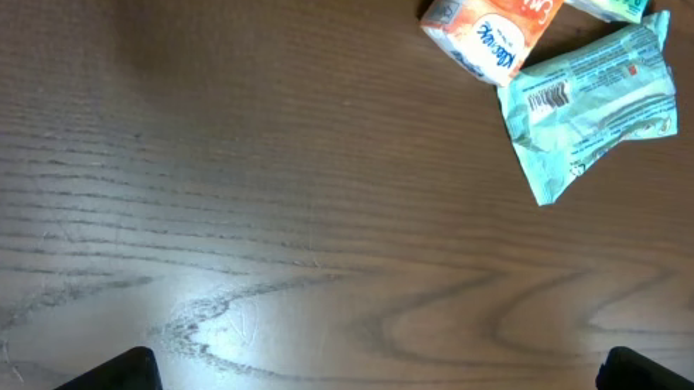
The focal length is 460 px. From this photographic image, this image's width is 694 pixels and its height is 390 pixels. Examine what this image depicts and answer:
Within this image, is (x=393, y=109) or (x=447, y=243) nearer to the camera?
(x=393, y=109)

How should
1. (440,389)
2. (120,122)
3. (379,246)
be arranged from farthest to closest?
(440,389) > (379,246) > (120,122)

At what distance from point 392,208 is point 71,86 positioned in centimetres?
16.6

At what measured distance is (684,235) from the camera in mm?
373

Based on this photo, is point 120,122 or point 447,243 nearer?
point 120,122

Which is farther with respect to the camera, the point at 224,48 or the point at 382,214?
the point at 382,214

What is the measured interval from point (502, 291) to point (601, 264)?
0.095 metres

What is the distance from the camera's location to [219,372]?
262mm

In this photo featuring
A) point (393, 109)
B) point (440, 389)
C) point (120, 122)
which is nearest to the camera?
point (120, 122)

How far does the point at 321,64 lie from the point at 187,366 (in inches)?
7.01

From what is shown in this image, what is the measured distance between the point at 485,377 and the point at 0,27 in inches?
13.79

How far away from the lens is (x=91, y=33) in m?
0.196

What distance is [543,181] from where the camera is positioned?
276 millimetres

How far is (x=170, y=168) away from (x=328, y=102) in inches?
3.27

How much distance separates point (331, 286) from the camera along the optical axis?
0.886ft

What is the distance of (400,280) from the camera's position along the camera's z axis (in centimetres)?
28.5

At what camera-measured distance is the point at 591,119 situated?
25.4 centimetres

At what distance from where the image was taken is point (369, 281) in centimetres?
27.8

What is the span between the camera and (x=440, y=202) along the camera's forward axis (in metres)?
0.278

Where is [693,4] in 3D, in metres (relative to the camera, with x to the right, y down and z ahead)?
(0.237, -0.130, 0.301)

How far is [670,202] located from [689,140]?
0.167 feet

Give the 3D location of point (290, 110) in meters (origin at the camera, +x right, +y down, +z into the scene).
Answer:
(-0.028, -0.042, 0.232)

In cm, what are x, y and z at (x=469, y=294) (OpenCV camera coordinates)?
(8.5, 6.9, 30.9)
